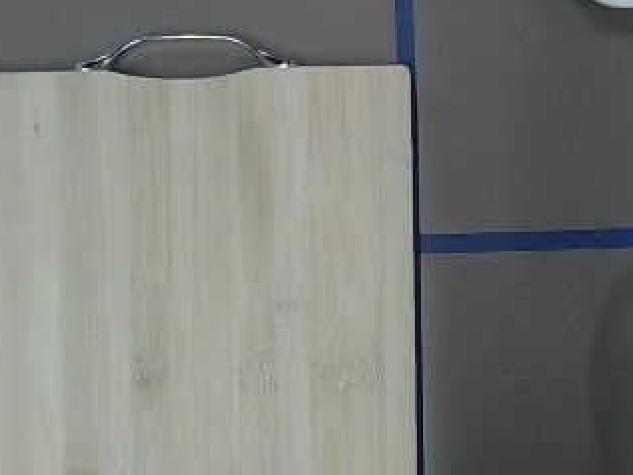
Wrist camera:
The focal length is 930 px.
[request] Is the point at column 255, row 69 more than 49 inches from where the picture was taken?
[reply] No
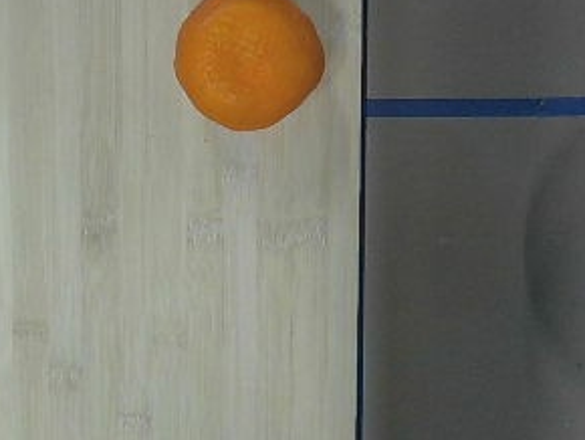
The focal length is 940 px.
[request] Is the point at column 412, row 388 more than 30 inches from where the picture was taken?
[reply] No
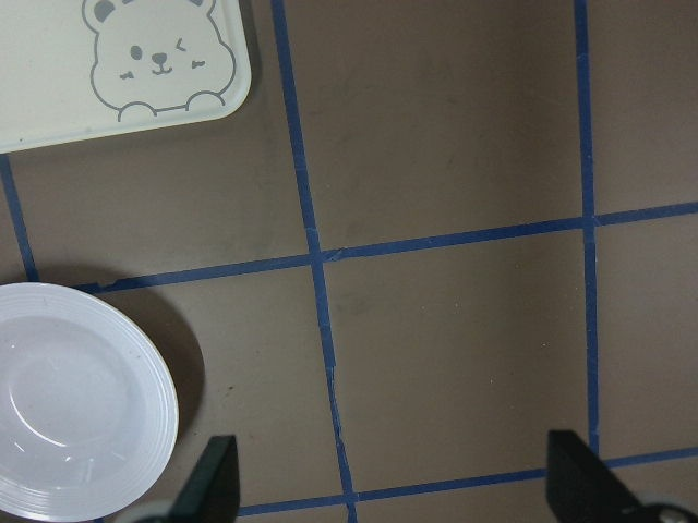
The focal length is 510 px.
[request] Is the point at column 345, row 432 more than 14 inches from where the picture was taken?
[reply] Yes
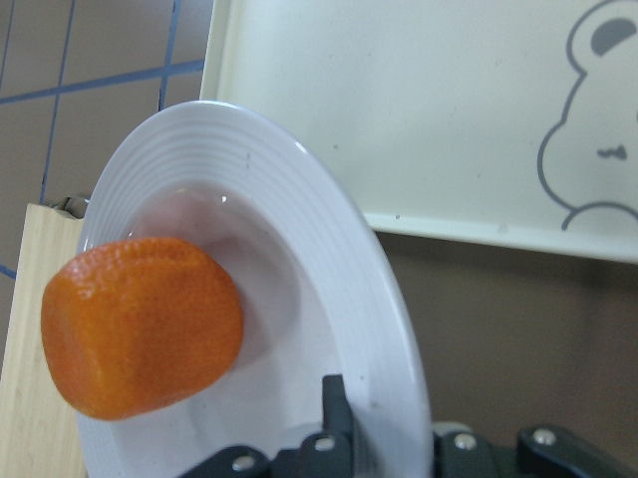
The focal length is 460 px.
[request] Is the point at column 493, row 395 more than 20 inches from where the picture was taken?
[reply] No
